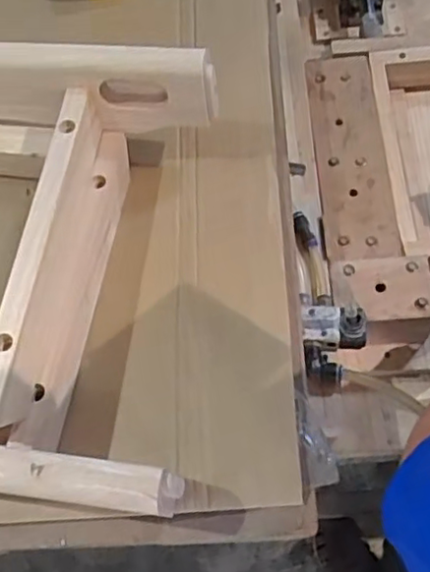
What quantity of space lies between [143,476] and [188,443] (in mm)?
74

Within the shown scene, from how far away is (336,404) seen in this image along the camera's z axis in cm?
59.0

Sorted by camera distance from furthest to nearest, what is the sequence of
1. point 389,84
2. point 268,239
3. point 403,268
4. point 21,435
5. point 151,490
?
point 389,84
point 403,268
point 268,239
point 21,435
point 151,490

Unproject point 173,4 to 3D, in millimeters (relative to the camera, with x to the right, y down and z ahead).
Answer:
(-46, -322, 750)

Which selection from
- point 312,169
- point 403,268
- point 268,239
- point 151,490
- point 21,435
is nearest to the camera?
point 151,490

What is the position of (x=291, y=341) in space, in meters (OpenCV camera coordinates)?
(0.063, 0.045, 0.518)

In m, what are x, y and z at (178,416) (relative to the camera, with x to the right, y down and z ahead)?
(-0.028, 0.100, 0.490)

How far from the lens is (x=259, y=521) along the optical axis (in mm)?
472

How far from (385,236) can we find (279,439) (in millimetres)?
281

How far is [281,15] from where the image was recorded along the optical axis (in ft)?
2.58

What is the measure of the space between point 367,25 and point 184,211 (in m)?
0.42

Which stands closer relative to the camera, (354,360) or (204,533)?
(204,533)

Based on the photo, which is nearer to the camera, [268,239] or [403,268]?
[268,239]

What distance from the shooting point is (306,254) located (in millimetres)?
641

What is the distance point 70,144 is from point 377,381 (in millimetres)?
380

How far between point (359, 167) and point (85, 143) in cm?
31.5

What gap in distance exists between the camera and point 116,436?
48.1cm

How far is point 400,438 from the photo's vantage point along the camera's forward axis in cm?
64.0

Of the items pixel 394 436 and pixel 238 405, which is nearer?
pixel 238 405

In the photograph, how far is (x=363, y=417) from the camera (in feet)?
2.14

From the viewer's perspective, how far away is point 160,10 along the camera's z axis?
749 millimetres

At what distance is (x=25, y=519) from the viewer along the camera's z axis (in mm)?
485

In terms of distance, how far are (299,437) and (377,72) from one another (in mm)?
473
